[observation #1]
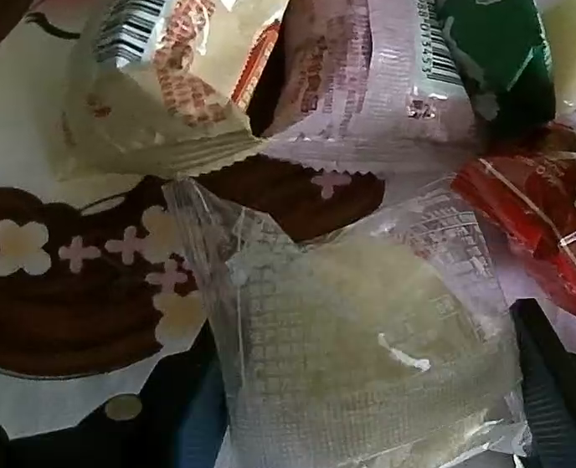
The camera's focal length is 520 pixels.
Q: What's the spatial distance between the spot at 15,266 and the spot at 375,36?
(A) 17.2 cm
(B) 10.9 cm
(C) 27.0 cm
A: B
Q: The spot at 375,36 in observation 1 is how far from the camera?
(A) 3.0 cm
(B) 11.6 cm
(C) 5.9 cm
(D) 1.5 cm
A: B
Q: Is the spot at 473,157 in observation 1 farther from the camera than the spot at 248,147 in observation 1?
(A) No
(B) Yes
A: B
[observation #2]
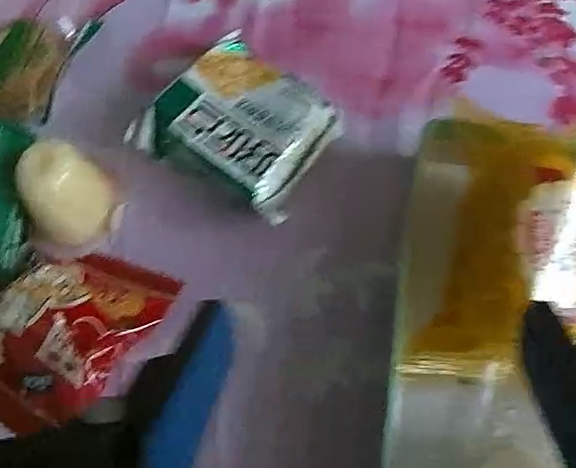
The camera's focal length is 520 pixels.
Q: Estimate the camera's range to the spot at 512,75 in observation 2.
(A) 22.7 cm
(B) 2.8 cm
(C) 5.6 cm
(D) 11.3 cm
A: A
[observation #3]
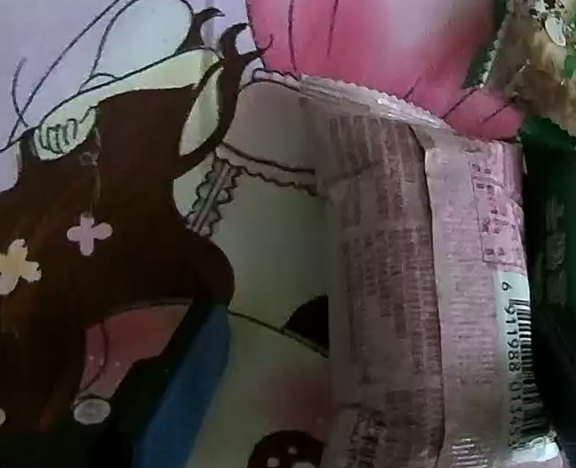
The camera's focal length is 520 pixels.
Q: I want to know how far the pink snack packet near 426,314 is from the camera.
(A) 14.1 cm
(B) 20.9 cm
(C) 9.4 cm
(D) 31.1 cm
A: C
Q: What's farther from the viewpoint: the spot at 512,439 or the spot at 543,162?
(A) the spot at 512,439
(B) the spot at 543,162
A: B
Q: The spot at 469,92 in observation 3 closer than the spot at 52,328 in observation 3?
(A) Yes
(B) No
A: B
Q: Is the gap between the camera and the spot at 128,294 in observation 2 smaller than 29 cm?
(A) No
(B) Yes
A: B
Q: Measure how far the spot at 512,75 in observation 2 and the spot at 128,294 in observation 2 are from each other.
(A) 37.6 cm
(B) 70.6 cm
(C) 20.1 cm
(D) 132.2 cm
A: C
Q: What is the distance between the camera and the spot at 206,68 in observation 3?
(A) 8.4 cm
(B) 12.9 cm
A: B
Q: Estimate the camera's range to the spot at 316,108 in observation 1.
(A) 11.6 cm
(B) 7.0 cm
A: A
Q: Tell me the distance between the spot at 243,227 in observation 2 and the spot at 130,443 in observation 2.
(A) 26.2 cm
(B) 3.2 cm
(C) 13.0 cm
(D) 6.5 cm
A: C
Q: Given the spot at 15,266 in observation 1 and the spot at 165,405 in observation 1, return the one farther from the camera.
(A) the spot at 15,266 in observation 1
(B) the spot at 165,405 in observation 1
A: A
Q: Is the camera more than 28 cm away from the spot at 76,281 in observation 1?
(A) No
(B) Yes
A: A
